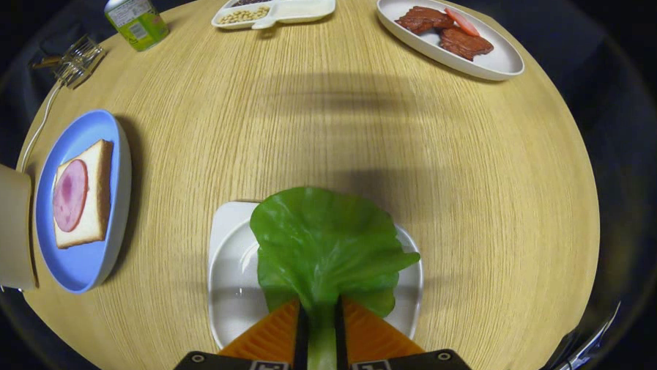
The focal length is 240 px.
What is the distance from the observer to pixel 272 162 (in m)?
0.170

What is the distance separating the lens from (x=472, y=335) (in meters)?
0.132

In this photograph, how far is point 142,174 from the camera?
0.550ft

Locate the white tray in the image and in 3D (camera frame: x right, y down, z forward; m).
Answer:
(227,274), at (-0.069, 0.069, 0.143)

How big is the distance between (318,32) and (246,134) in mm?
163

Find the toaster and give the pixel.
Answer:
[4, 223]

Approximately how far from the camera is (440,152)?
0.174m

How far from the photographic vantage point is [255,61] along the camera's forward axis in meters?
0.201

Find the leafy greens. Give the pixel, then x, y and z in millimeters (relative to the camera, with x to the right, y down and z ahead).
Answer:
[323, 245], at (-3, 40, 135)

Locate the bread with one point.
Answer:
(84,195)

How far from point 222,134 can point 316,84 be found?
92 mm

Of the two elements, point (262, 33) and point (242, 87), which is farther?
point (262, 33)

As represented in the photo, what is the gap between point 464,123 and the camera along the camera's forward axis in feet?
0.603

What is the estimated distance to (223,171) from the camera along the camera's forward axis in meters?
0.168

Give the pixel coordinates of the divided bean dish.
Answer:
(275, 6)

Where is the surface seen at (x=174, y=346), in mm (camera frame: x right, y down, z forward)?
(-134, 158, 128)

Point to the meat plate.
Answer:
(491, 61)

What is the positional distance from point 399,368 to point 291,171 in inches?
5.86

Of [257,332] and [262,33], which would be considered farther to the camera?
[262,33]

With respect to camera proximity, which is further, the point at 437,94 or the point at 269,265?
the point at 437,94

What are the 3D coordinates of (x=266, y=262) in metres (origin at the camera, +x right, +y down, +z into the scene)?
(-0.038, 0.054, 0.137)

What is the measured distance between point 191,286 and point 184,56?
0.286 meters

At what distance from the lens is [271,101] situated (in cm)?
18.5
